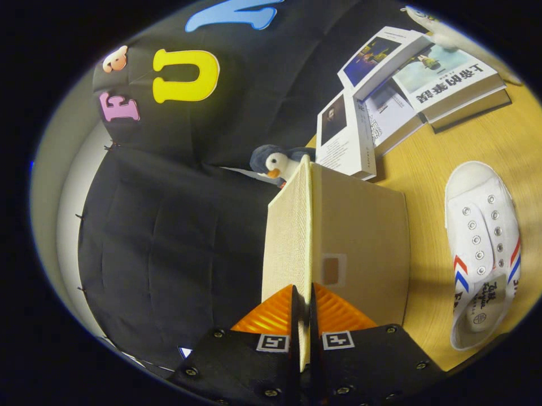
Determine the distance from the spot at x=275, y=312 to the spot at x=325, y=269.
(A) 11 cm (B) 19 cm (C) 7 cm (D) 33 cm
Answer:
(C) 7 cm
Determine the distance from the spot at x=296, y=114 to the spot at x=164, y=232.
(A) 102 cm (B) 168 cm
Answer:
(A) 102 cm
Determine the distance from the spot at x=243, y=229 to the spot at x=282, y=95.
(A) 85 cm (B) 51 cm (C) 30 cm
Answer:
(A) 85 cm
